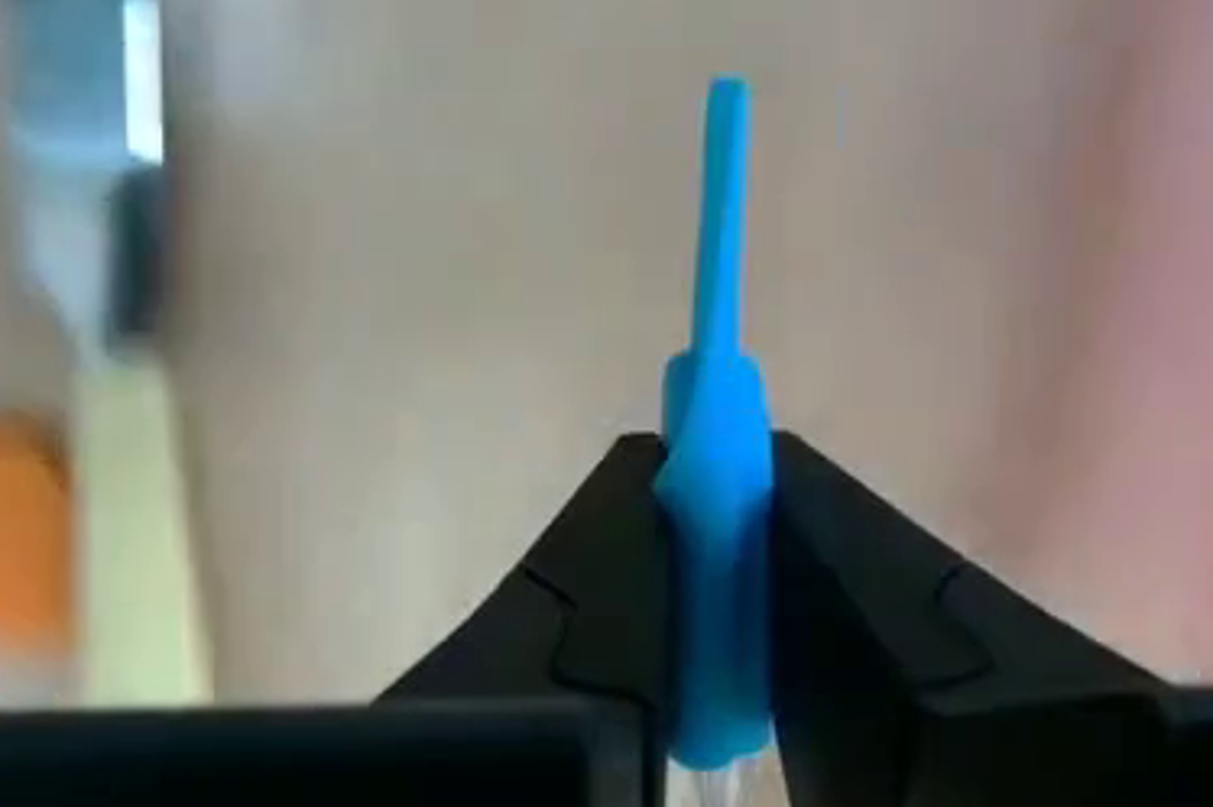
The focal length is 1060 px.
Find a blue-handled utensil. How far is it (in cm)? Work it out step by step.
Pixel: (718, 429)
Opposite edges: (656, 487), (773, 487)
Size in pixels = 773 − 656 = 117 px
Real size ≈ 1.1 cm
Distance from the camera = focal length × real size ÷ size in pixels = 1060 × 1.1 ÷ 117 = 10.0 cm
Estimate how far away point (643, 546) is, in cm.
7.9
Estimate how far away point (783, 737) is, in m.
0.093
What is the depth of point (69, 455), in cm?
13.5
